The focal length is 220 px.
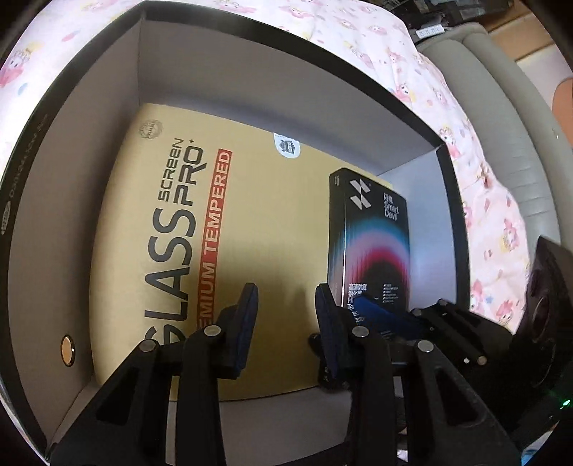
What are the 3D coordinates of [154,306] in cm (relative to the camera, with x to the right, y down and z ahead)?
(-8.8, 4.8, 12.2)

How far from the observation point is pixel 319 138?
8.47 inches

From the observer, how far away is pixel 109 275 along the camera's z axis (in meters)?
0.11

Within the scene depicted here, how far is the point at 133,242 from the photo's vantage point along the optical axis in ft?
0.40

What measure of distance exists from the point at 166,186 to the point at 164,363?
11.8cm

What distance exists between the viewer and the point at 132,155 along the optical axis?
0.13 meters

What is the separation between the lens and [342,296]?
176 mm

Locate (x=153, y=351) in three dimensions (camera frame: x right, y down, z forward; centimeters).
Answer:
(-5.1, 4.5, 6.4)

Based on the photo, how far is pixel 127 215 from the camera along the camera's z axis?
121mm

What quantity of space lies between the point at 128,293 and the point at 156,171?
8.7 cm

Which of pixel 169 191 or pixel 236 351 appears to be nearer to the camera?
pixel 236 351

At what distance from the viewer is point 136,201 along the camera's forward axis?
0.412 feet

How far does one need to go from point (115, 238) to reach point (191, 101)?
0.436ft

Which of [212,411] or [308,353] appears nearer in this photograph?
[212,411]

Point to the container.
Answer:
(107, 93)

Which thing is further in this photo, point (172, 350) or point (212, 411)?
point (172, 350)

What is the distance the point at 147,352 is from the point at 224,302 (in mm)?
81

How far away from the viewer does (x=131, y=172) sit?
125 mm
